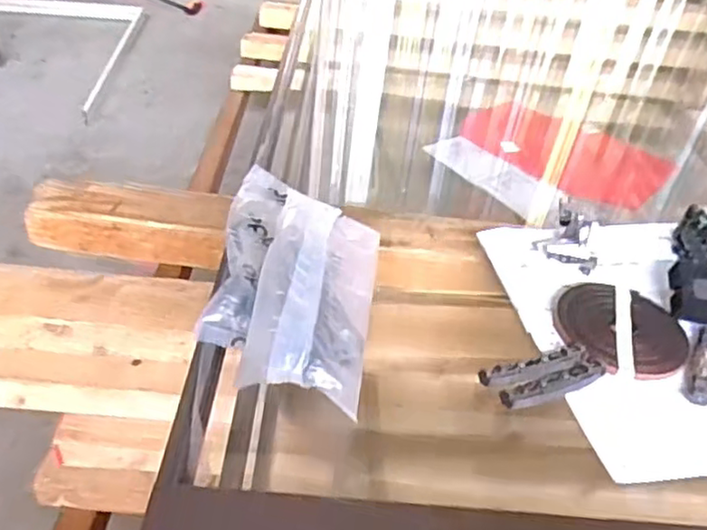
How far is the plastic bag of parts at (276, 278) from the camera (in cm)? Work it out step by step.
Edges: (297, 191), (240, 388)
Physical size ≈ 12.1 cm
Size in the image = √((297 − 240)² + (388 − 191)²) = 205 px
Focal length ≈ 660 px
Depth = focal length × physical size / size in the image = 660 × 12.1 / 205 = 39.0 cm
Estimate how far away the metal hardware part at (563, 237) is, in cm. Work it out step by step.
Edges: (535, 240), (588, 274)
Physical size ≈ 4.4 cm
Size in the image = √((588 − 535)² + (274 − 240)²) = 63 px
Depth = focal length × physical size / size in the image = 660 × 4.4 / 63 = 46.1 cm
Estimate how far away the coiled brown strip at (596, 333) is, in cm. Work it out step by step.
Edges: (561, 293), (681, 367)
Physical size ≈ 8.7 cm
Size in the image = √((681 − 561)² + (367 − 293)²) = 141 px
Depth = focal length × physical size / size in the image = 660 × 8.7 / 141 = 40.7 cm
